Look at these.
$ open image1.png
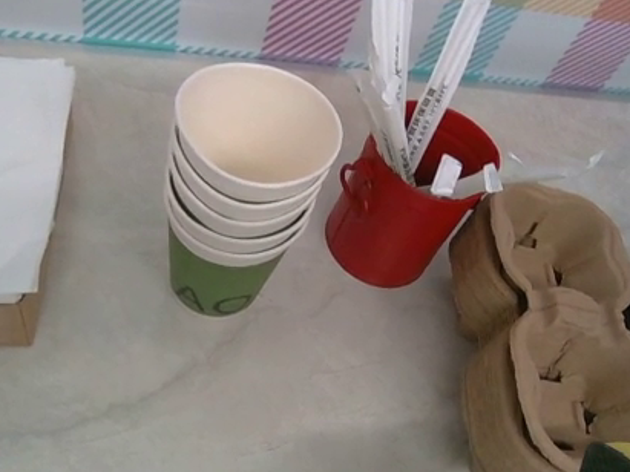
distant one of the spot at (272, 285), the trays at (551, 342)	the spot at (272, 285)
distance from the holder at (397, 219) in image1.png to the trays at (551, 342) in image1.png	0.126 metres
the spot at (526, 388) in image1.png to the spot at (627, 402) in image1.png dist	0.083 metres
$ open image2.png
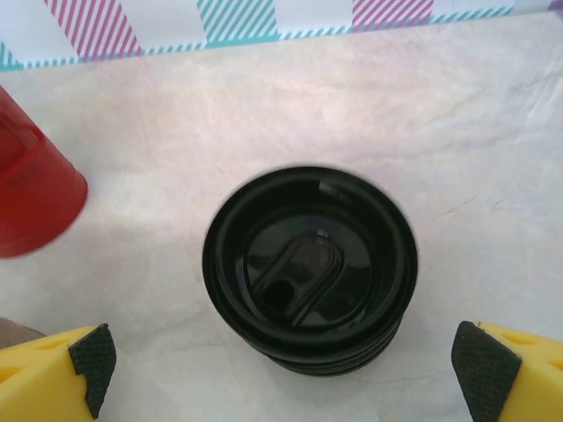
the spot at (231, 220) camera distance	0.158 metres
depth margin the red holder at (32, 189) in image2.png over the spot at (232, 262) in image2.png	0.075 metres
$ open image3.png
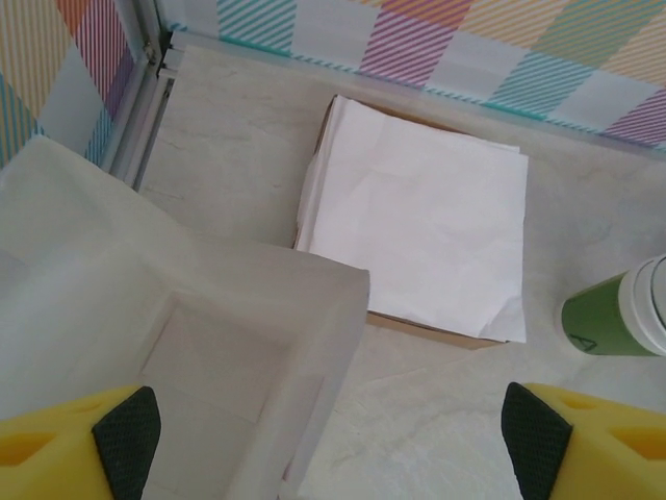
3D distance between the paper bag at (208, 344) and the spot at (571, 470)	0.336 metres
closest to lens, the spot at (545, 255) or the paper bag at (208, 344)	the paper bag at (208, 344)
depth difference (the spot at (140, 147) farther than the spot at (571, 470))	0.365 metres
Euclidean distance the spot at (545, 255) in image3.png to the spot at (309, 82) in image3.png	0.338 metres
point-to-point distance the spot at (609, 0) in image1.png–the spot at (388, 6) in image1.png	0.389 metres
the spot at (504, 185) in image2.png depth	0.235 metres
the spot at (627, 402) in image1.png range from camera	0.377 metres
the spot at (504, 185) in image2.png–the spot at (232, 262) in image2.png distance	0.198 metres
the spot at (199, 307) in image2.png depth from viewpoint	0.214 metres
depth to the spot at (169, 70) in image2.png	0.379 metres
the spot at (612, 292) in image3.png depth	0.364 metres
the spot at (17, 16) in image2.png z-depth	0.410 metres
